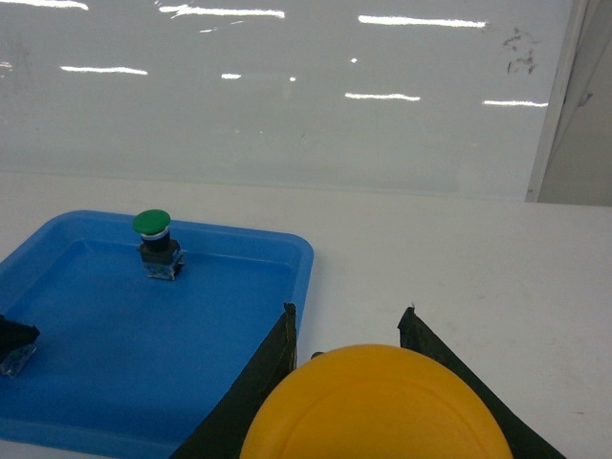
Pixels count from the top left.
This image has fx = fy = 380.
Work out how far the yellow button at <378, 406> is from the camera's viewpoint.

About 6.3 cm

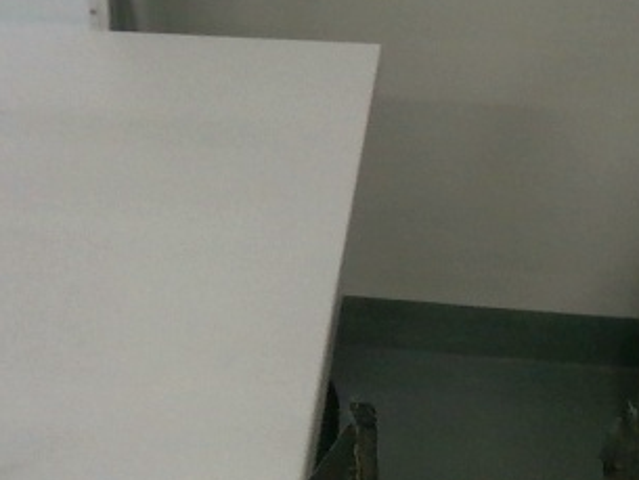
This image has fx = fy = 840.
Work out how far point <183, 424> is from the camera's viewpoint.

About 42.8 cm

